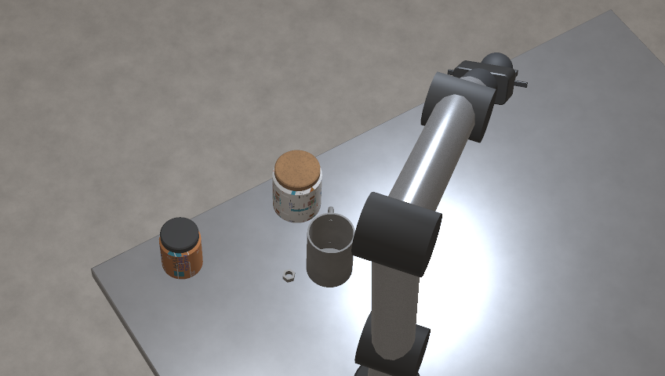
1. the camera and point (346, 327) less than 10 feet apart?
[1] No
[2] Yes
[2] Yes
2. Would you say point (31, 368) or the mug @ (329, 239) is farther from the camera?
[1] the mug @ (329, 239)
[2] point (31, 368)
[2] point (31, 368)
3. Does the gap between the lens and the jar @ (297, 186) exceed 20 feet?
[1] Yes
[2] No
[2] No
